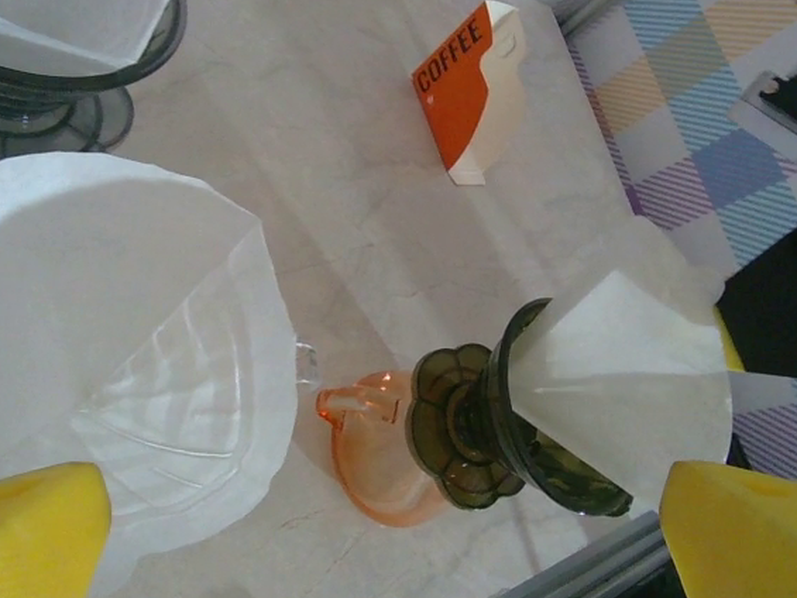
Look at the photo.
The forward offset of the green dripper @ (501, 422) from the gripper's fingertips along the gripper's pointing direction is 0.128 m.
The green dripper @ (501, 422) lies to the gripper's right.
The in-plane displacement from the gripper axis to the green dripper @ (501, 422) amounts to 0.054 m right and 0.093 m down.
